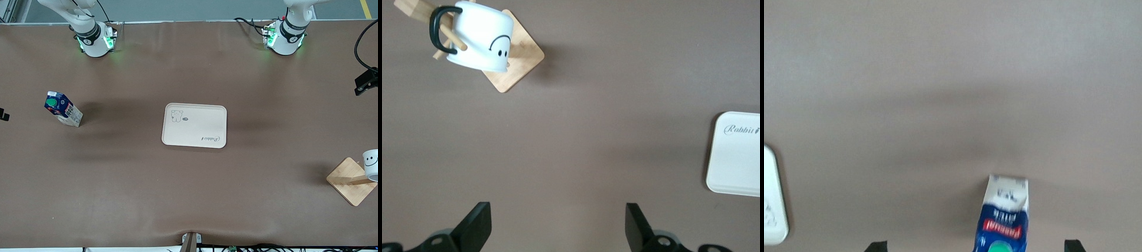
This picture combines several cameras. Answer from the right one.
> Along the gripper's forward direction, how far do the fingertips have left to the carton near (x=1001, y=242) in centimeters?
22.8 cm
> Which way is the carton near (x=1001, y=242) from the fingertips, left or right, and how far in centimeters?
right 2.0 cm
